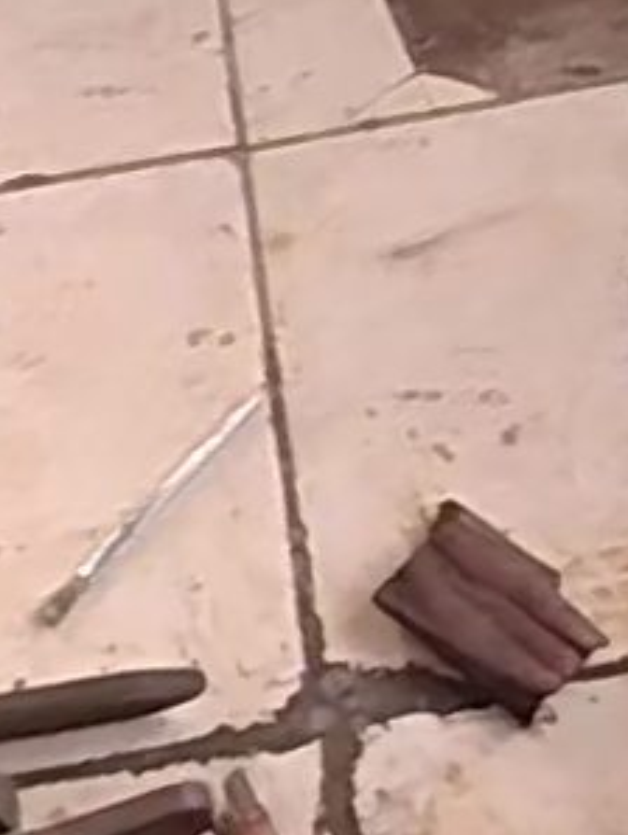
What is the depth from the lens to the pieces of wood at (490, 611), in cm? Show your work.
Edges: (415, 546), (576, 678)
Real size across the line of sight ≈ 10.5 cm
Size in the image = √((576 − 415)² + (678 − 546)²) = 208 px
Focal length ≈ 1560 px
Distance from the camera = focal length × real size ÷ size in the image = 1560 × 10.5 ÷ 208 = 78.8 cm
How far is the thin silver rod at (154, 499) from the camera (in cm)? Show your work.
Edges: (261, 391), (38, 626)
Real size across the line of sight ≈ 17.8 cm
Size in the image = √((261 − 38)² + (626 − 391)²) = 324 px
Distance from the camera = focal length × real size ÷ size in the image = 1560 × 17.8 ÷ 324 = 85.7 cm
